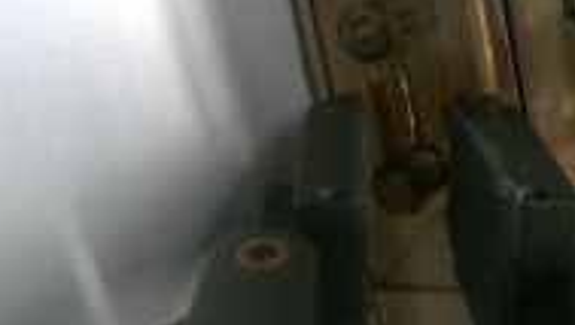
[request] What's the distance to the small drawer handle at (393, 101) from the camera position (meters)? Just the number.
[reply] 0.090
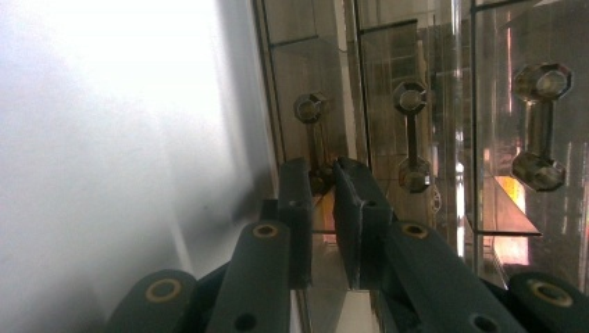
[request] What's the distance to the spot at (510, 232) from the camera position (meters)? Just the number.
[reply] 0.082
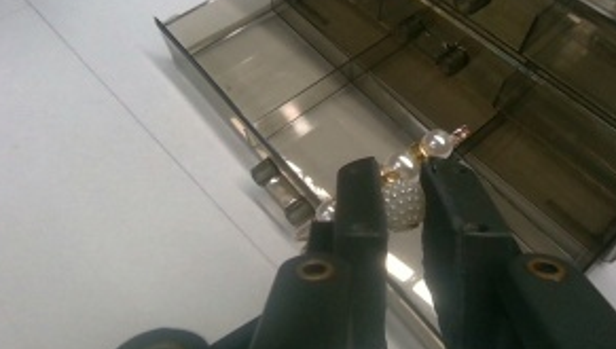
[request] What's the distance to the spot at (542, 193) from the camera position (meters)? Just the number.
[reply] 0.211
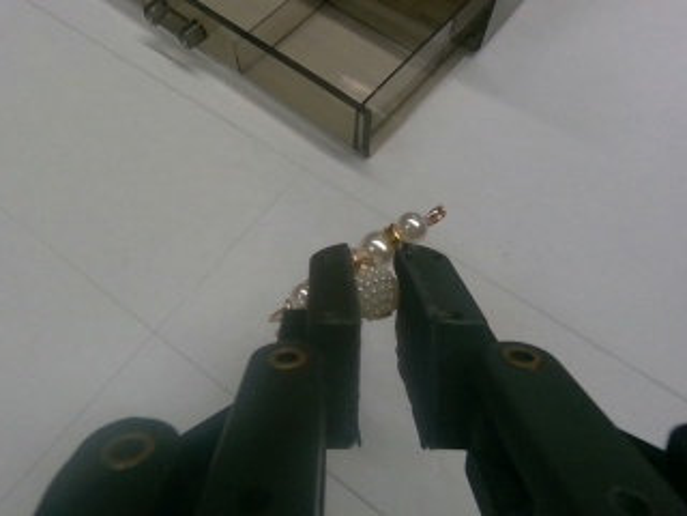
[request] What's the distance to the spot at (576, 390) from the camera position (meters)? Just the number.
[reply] 0.065
